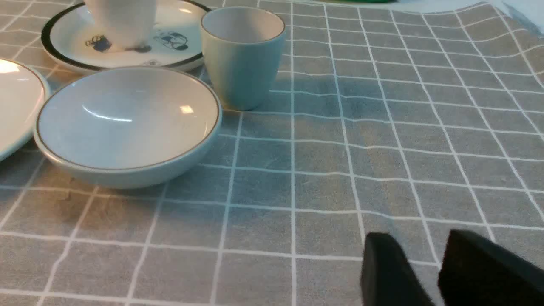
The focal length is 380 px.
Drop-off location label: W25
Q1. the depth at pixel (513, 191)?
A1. Approximately 321mm.

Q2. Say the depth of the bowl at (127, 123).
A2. Approximately 328mm.

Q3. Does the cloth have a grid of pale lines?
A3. Yes, pale lines form a grid across the cloth.

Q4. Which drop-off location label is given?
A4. W25

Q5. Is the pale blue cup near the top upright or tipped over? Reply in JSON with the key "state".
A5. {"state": "upright"}

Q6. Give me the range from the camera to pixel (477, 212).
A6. Approximately 301mm.

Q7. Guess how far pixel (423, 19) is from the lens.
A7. Approximately 562mm.

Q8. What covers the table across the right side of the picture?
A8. a grey checked cloth

